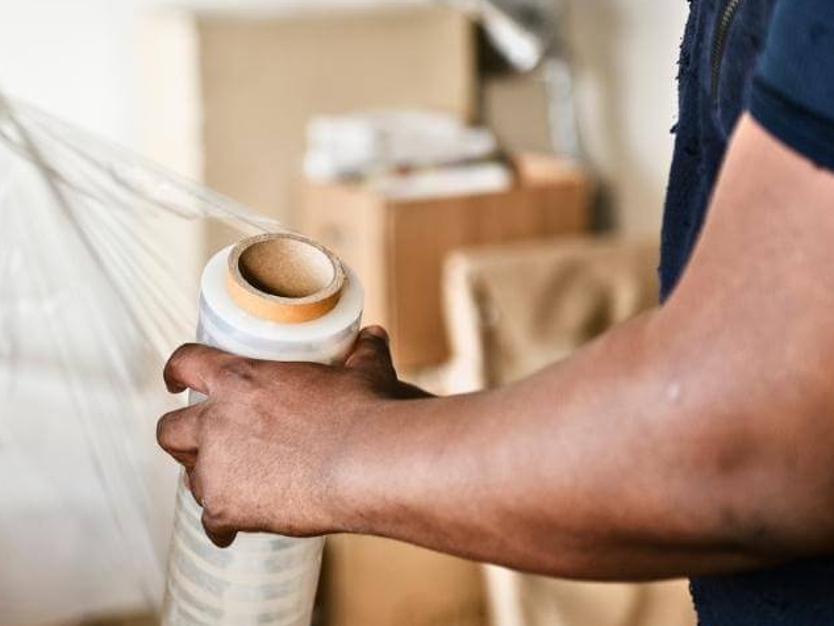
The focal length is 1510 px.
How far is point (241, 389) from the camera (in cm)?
66.7
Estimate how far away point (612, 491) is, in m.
0.57
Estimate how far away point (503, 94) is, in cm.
209.8
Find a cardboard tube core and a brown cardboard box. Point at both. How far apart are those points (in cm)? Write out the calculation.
Cardboard tube core: pixel (283, 278), depth ≈ 70.9 cm
Brown cardboard box: pixel (282, 84), depth ≈ 183.7 cm
Offset in the image plane ≈ 28.6 cm
Depth offset = 183.7 - 70.9 = 112.8 cm
Straight-line distance = √(offset in the image plane² + depth offset²) = √(28.6² + 112.8²) = 116.4 cm
